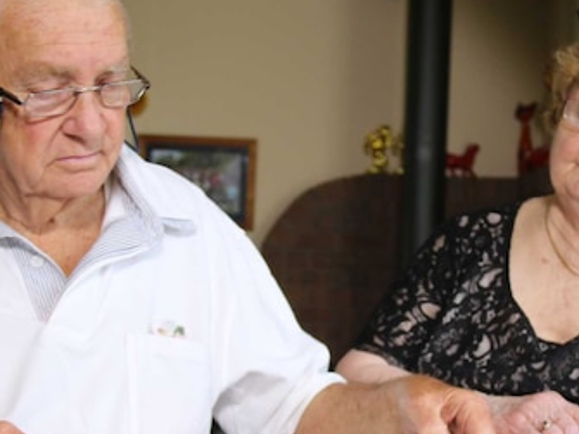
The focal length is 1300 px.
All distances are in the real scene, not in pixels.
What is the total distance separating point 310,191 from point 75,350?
5166 mm

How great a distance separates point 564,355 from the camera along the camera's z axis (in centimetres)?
191

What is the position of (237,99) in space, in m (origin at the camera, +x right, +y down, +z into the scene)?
(-0.28, -0.64, 7.13)

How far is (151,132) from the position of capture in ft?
23.3

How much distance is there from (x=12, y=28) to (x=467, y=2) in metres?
5.88

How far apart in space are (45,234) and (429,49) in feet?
15.8

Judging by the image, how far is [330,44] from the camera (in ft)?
23.3

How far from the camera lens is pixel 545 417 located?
144 centimetres

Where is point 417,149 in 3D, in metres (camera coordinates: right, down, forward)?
(0.60, -0.31, 6.07)

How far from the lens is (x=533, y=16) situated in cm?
709

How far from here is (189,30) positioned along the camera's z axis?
714 centimetres

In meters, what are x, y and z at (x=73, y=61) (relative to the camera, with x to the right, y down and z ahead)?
(-0.24, -0.17, 1.45)

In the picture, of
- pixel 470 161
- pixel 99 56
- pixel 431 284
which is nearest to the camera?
pixel 99 56

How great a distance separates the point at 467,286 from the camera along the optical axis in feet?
6.70

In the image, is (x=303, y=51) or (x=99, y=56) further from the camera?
(x=303, y=51)

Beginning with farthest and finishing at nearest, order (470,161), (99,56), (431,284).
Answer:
(470,161) → (431,284) → (99,56)

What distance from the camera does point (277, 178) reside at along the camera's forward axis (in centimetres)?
704

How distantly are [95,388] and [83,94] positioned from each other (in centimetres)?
32

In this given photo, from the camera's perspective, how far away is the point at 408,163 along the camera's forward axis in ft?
19.9

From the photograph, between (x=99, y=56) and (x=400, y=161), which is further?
(x=400, y=161)

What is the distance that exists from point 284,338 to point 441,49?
475cm

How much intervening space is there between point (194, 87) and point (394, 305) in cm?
518

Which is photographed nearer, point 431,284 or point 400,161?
point 431,284
